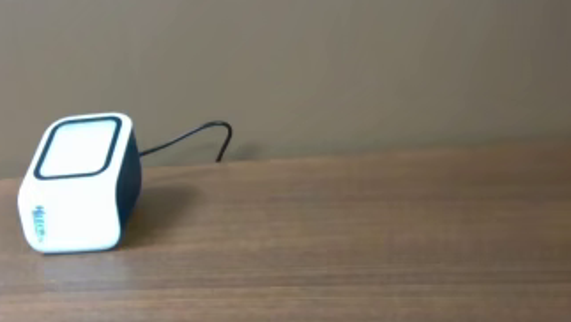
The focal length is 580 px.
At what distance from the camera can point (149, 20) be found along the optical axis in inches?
23.76

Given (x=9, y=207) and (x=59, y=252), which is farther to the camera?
(x=9, y=207)

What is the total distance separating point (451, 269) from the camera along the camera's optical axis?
42.3cm

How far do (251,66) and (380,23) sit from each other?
0.14 metres

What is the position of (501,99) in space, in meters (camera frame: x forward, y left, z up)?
(0.616, -0.227, 0.064)

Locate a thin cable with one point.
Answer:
(186, 135)

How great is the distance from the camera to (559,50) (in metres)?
0.59

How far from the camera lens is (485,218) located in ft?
1.58

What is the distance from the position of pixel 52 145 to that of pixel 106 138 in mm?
53

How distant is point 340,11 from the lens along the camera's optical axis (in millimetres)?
589

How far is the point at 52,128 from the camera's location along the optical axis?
0.55 meters

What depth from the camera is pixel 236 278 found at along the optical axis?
1.445 ft

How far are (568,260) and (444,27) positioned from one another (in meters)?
0.27

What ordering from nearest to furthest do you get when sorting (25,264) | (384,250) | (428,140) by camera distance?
(384,250), (25,264), (428,140)

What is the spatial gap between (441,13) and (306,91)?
157 mm

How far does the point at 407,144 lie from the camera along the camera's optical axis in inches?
25.27

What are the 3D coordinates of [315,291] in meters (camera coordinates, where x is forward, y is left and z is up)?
(0.417, -0.021, -0.094)

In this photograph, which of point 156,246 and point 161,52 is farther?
point 161,52
